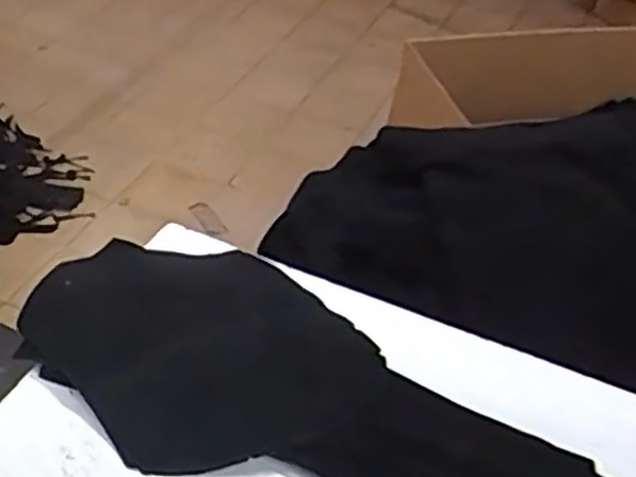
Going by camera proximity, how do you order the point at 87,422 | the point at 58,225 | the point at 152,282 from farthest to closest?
the point at 58,225, the point at 152,282, the point at 87,422

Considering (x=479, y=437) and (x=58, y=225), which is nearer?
(x=479, y=437)

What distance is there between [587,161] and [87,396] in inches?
26.53

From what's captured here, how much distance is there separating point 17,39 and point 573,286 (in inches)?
72.09

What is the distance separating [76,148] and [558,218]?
1380mm

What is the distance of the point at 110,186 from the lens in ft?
6.13

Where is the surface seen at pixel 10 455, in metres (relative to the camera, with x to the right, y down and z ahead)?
(-0.179, 0.126, 0.432)

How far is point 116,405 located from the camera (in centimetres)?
46.5

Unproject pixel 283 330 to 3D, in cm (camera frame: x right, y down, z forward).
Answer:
(-2.5, 6.3, 53.8)

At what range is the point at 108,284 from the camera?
53.9 cm

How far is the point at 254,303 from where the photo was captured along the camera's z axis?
558mm

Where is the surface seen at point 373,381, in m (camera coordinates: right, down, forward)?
(0.033, 0.091, 0.508)

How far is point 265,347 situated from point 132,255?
4.94 inches

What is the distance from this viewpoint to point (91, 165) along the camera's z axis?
1.91 metres

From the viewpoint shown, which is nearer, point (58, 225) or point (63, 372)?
point (63, 372)

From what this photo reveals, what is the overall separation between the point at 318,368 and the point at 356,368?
2.4 centimetres

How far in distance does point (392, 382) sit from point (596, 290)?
470mm

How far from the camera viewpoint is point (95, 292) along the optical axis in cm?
53.0

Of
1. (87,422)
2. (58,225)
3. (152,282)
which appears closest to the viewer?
(87,422)

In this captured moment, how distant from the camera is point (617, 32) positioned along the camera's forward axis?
1.67 m

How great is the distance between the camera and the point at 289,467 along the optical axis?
46.2 centimetres

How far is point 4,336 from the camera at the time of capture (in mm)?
1252

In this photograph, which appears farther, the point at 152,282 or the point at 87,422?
the point at 152,282
